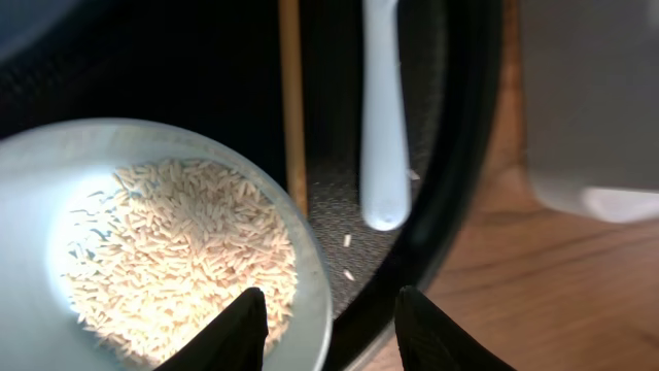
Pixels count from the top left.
Q1. Which way should the end effector shift to line up with the white plastic utensil seen at (383,181), left or right?
A1. right

Q2. Sideways and up-down adjustment to point the claw at the white bowl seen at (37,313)?
A2. 4.3in left, then 1.0in down

Q3. How far should the fingers shift up or down, in the wrist frame, to be in line with the white plastic utensil seen at (383,181)?
A3. 0.4in up

Q4. In the approach direction, what's the distance between the fingertips and the white plastic utensil seen at (383,181)?
A4. 2.3in

Q5. Need depth of the white bowl from the camera.
A5. 4.9in

